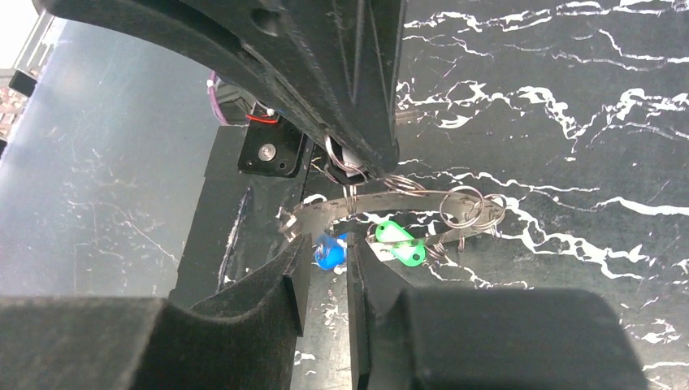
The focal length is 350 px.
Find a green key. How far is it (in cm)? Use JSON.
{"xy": [408, 251], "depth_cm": 30.2}
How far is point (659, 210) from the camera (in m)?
0.260
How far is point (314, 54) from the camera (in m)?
0.102
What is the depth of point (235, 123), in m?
0.406
